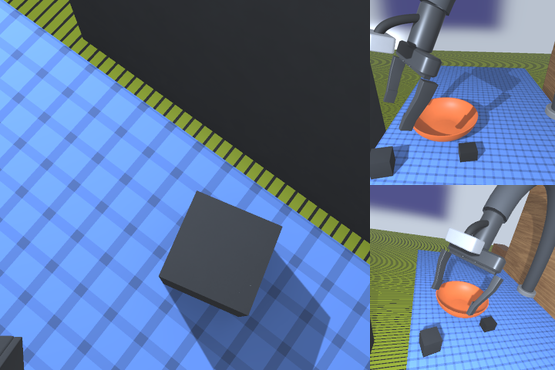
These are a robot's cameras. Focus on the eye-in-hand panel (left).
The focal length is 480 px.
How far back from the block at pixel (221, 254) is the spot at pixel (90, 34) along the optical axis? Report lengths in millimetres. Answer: 1084mm
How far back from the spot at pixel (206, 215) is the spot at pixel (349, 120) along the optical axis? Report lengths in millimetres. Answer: 589mm
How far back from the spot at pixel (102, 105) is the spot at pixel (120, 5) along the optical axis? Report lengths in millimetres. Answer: 745mm
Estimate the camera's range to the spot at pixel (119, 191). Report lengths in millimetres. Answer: 272mm
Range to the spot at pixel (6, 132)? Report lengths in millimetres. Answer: 282mm
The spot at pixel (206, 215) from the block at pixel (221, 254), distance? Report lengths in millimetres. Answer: 19mm
